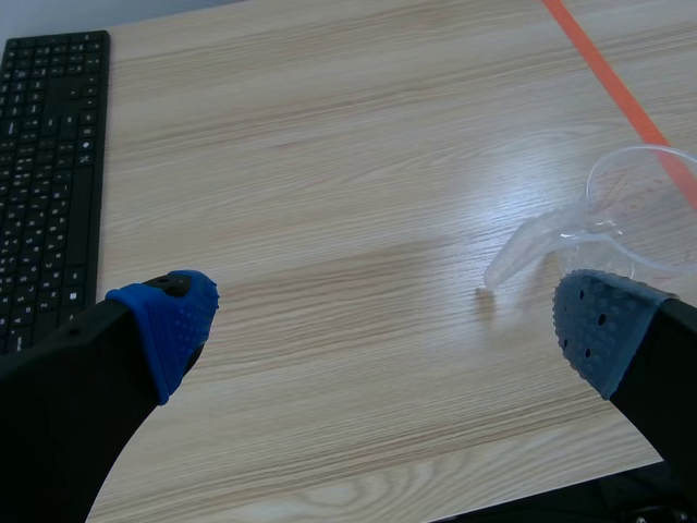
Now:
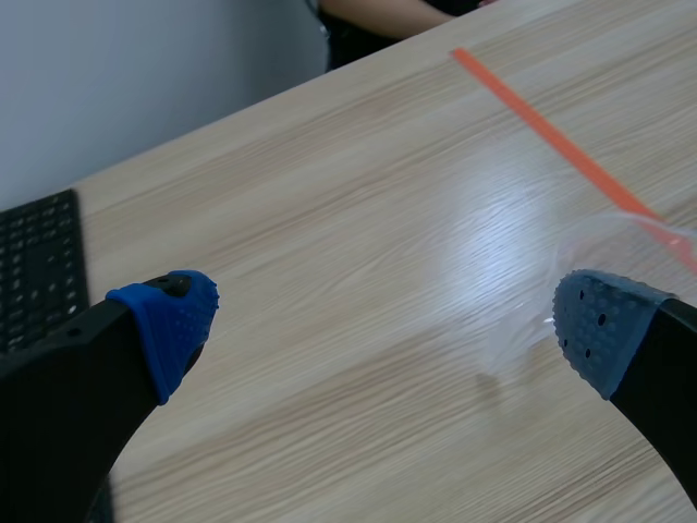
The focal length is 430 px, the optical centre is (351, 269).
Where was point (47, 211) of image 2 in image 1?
[76, 47]
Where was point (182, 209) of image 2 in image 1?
[215, 75]
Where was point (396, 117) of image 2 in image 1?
[455, 31]
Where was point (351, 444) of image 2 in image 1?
[337, 324]
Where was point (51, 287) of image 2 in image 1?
[69, 119]
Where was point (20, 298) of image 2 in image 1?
[35, 122]
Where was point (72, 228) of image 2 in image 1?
[99, 69]
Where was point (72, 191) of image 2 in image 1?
[105, 33]
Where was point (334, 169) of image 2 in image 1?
[379, 68]
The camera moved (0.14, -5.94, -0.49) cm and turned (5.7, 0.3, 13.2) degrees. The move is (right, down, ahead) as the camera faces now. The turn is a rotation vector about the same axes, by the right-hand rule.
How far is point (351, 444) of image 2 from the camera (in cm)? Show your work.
In image 1: (337, 324)
Lens distortion: small
Without the rotation = (337, 324) rotated by (-5.7, -0.3, -13.2) degrees = (353, 370)
Shift in y = 370 − 444 = -74 px
Pixels from centre = 370 − 269 = 101 px
Depth = (focal length × move down − pixels from centre × move ahead) ÷ shift = (430 × (-5.94) − 101 × (-0.49)) ÷ (-74) = (-2554.2 − (-49.49)) ÷ (-74) = -2504.71 ÷ (-74) = 33.8 cm
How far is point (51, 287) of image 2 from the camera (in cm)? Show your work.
In image 1: (69, 119)
Lens distortion: small
Without the rotation = (69, 119) rotated by (-5.7, -0.3, -13.2) degrees = (50, 231)
Shift in y = 231 − 287 = -56 px
Pixels from centre = 231 − 269 = -38 px
Depth = (focal length × move down − pixels from centre × move ahead) ÷ shift = (430 × (-5.94) − (-38) × (-0.49)) ÷ (-56) = (-2554.2 − 18.62) ÷ (-56) = -2572.82 ÷ (-56) = 45.9 cm
